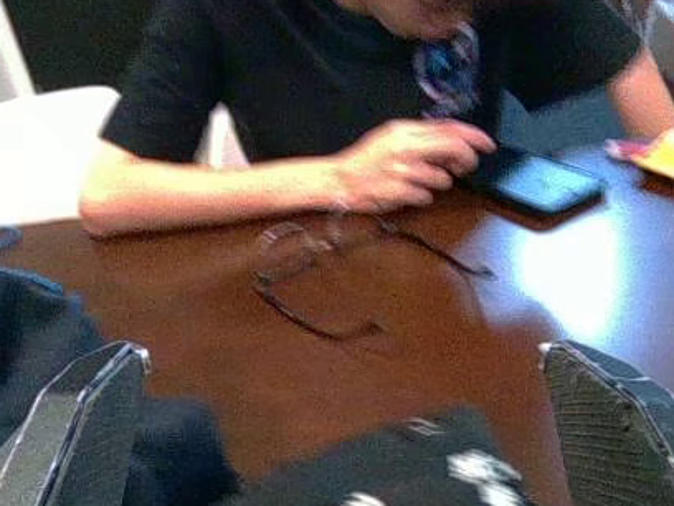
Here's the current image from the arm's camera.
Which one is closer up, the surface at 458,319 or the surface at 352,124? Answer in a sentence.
Checking the surface at 458,319 against the surface at 352,124, the one with less depth is the surface at 458,319.

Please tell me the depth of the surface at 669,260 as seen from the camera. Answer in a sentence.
The range from the camera to the surface at 669,260 is 49.5 centimeters.

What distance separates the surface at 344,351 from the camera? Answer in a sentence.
Measured from the camera, the surface at 344,351 is 46.3 centimeters away.

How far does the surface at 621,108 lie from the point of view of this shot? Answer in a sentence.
Measured from the camera, the surface at 621,108 is 79.2 centimeters away.

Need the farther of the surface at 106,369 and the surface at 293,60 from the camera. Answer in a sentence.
In terms of distance to the camera, between the surface at 106,369 and the surface at 293,60 the larger belongs to the surface at 293,60.

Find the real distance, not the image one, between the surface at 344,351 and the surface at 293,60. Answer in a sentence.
From the surface at 344,351 to the surface at 293,60 it is 37.2 centimeters.

